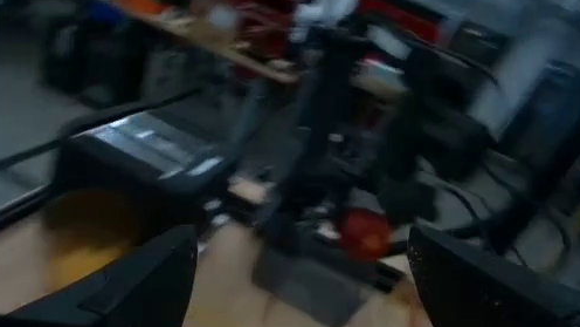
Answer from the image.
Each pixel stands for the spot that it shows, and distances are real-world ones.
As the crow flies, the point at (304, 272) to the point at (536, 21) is 536 cm.
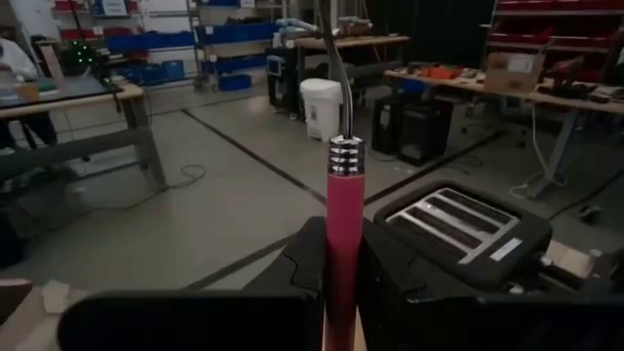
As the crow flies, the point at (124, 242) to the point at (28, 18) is 394 cm.
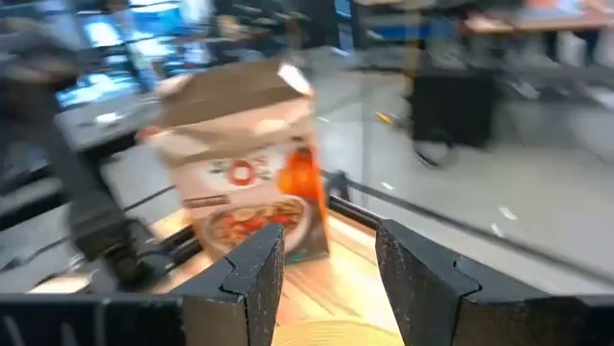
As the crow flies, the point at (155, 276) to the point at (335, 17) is 511 cm.
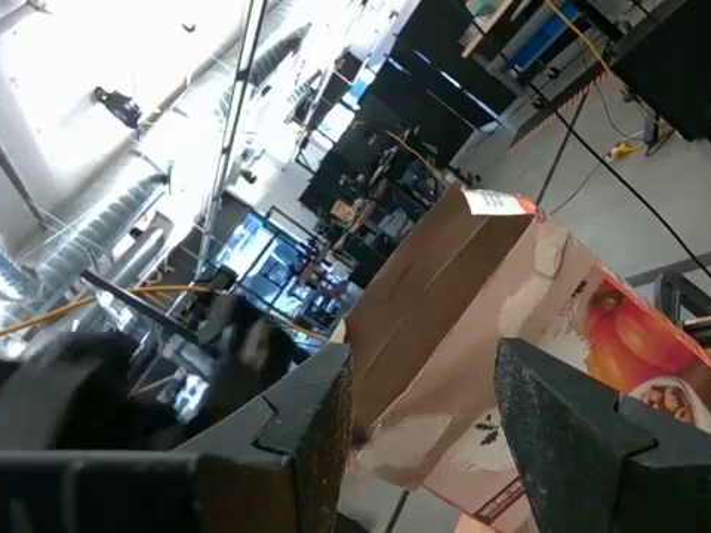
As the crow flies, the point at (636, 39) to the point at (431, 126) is 307 cm.
